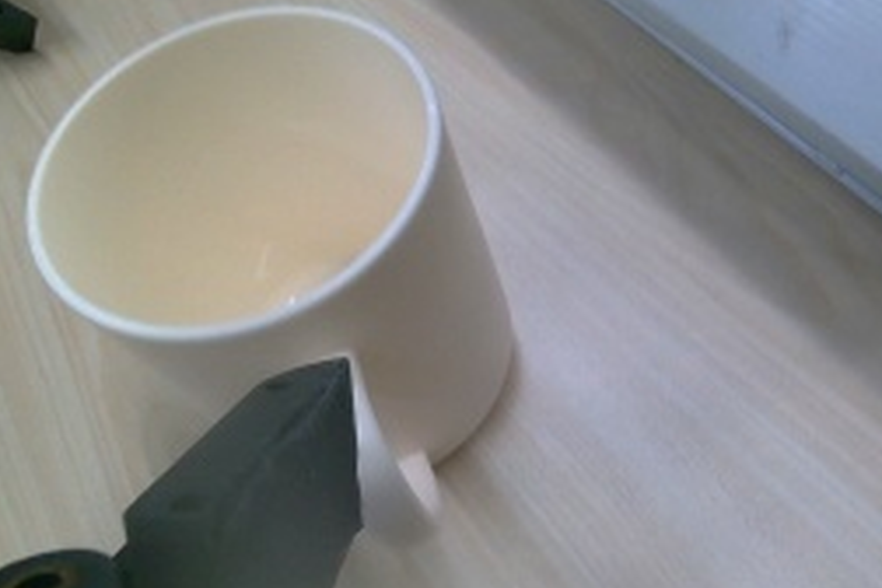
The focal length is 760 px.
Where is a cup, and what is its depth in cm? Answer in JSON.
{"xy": [257, 232], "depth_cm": 20.7}
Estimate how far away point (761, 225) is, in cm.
23.4
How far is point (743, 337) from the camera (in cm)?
21.8
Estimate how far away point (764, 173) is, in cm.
24.3
